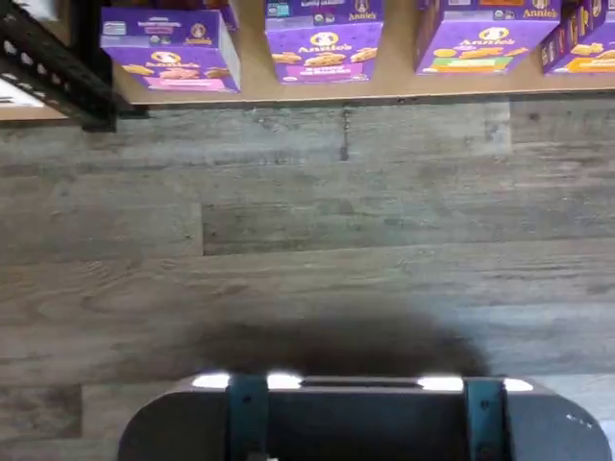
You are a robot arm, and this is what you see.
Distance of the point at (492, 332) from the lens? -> 91.6 centimeters
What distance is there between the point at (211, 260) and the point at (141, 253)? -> 11.4 centimeters
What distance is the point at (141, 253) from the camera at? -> 93.7 centimeters
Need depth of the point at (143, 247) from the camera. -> 93.7 centimeters
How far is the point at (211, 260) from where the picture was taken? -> 93.3 centimeters
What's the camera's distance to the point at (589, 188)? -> 92.8 centimeters
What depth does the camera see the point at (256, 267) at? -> 93.1 centimeters
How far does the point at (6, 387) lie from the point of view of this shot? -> 92.7 centimeters
